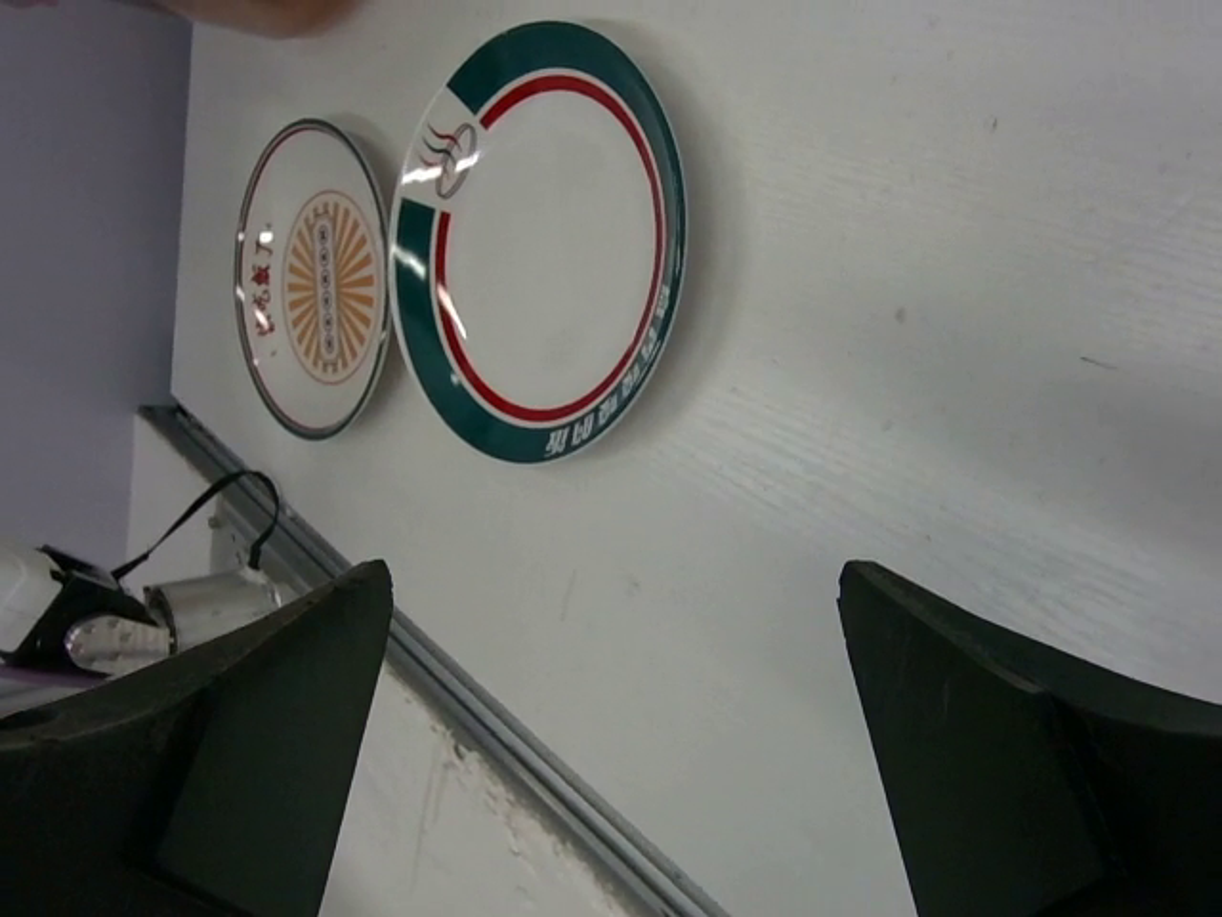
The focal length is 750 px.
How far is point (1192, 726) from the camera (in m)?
0.065
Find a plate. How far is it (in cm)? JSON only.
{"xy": [312, 224], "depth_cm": 49.3}
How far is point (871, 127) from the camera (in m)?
0.256
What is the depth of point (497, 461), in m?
0.401
